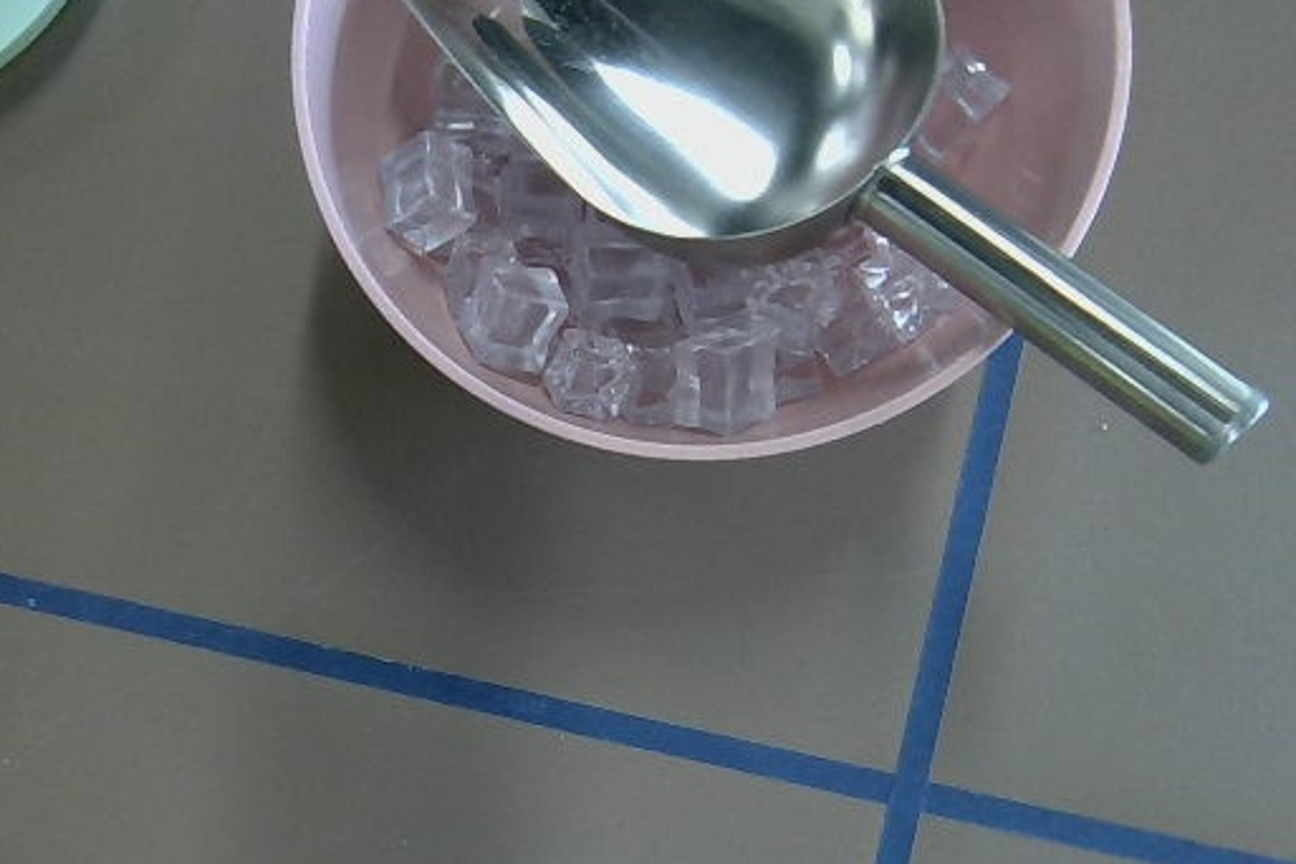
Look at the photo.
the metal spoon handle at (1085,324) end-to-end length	9.5 cm
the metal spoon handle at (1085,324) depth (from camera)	25.4 cm
